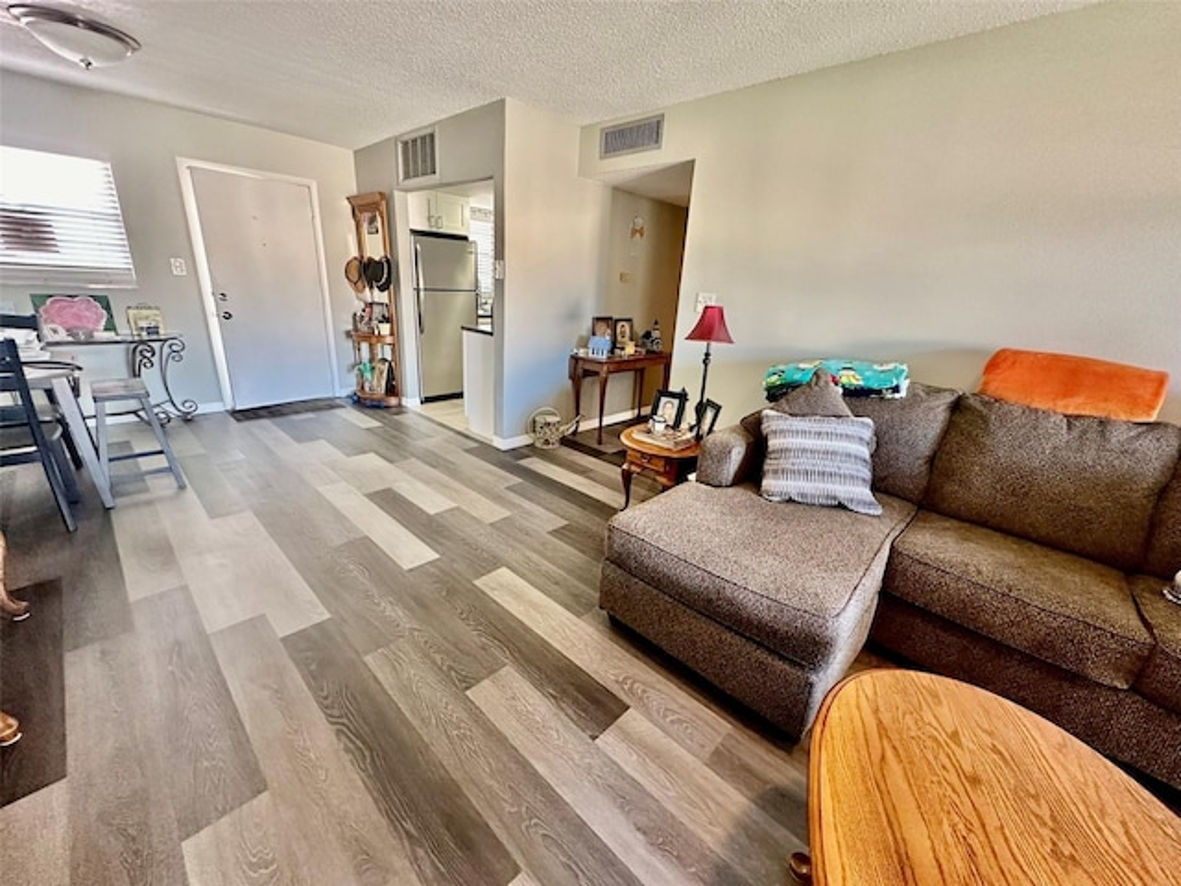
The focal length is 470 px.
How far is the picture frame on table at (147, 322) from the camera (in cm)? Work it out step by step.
Endpoints: (127, 320), (162, 320)
Real size ≈ 27.5 cm
Size in the image = 162 - 127 = 35 px
Depth = focal length * real size / size in the image = 470 * 27.5 / 35 = 369.3 cm
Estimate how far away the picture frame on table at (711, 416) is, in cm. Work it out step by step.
Endpoints: (713, 399), (703, 439)
Real size ≈ 21.0 cm
Size in the image = sqrt((713 - 703)^2 + (439 - 399)^2) = 41 px
Depth = focal length * real size / size in the image = 470 * 21.0 / 41 = 240.7 cm
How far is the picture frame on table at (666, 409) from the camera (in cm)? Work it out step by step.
Endpoints: (670, 390), (670, 429)
Real size ≈ 21.8 cm
Size in the image = 429 - 390 = 39 px
Depth = focal length * real size / size in the image = 470 * 21.8 / 39 = 262.7 cm
